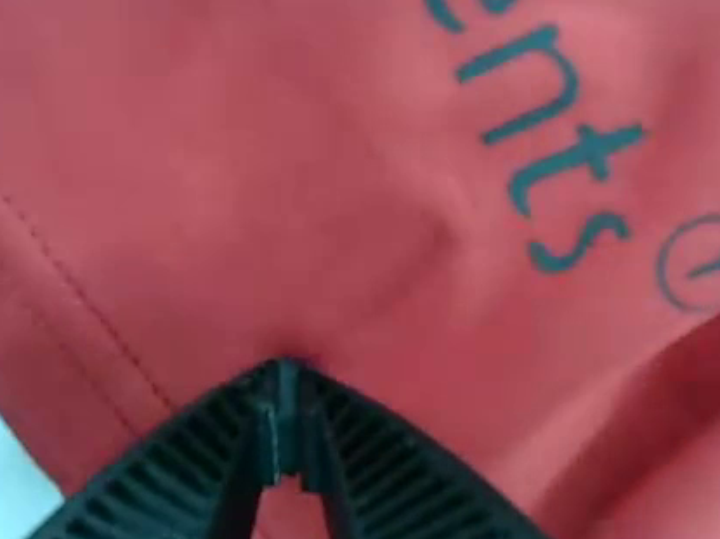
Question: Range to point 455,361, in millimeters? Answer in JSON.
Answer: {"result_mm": 126}

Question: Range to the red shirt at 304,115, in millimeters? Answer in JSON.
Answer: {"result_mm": 113}

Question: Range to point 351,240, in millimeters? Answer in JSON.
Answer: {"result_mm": 119}

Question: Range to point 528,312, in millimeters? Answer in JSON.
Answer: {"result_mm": 126}

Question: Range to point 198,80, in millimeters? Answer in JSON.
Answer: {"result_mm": 110}

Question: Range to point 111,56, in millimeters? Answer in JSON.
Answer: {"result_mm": 107}

